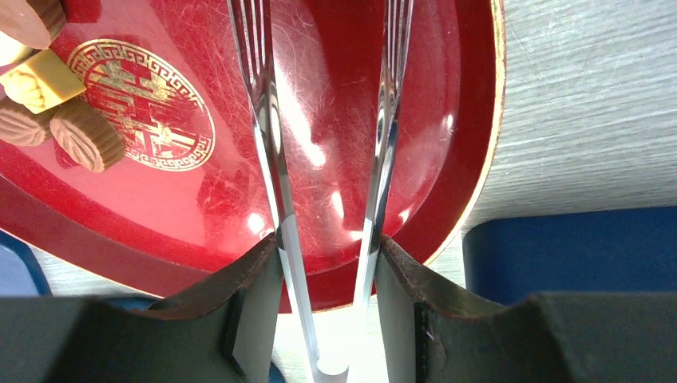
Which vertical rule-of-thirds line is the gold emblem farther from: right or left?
Right
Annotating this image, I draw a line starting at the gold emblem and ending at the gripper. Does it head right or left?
Right
